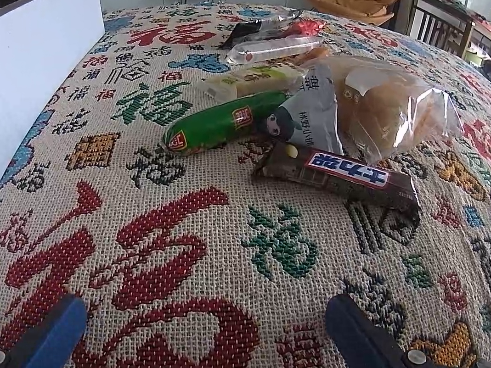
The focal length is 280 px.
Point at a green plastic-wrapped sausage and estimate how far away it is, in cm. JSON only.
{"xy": [223, 122], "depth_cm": 15.7}
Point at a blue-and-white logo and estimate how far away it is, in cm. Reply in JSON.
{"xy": [349, 169], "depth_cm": 13.1}
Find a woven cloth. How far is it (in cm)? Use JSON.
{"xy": [155, 359], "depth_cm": 9.7}
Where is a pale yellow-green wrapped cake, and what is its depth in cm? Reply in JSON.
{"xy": [256, 80], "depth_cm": 19.6}
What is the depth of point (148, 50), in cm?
28.2
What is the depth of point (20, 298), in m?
0.110
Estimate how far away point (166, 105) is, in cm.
20.2
